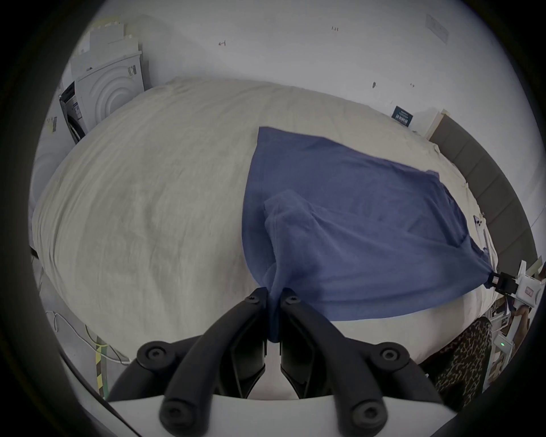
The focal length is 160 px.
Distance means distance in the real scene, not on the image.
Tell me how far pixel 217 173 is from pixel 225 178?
18mm

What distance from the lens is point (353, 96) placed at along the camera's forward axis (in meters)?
0.766

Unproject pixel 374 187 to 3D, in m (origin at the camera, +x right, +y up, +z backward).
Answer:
(0.180, 0.055, -0.247)

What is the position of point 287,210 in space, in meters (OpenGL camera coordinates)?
(0.017, 0.011, -0.189)

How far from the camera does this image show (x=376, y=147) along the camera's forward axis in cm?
37.7

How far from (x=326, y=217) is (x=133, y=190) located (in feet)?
0.976

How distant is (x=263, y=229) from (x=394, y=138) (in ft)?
2.258

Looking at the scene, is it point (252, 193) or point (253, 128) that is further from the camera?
point (253, 128)

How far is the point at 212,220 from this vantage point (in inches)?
7.39

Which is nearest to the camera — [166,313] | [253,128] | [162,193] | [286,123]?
[166,313]

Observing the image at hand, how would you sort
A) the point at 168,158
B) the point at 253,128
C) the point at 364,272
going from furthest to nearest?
1. the point at 253,128
2. the point at 168,158
3. the point at 364,272

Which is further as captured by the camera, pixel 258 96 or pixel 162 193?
pixel 258 96

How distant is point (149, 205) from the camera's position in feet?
0.608

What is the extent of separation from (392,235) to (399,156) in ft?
1.233

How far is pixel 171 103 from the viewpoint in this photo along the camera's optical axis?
0.399m

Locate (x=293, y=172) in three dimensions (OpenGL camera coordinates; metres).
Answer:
(0.031, 0.072, -0.240)

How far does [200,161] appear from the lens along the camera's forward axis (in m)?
0.241

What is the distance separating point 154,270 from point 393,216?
34.5 centimetres

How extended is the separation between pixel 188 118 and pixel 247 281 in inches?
16.27

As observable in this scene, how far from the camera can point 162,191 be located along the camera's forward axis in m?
0.200

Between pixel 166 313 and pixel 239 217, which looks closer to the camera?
pixel 166 313

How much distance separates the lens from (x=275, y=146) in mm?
270

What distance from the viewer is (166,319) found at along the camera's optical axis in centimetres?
12.0
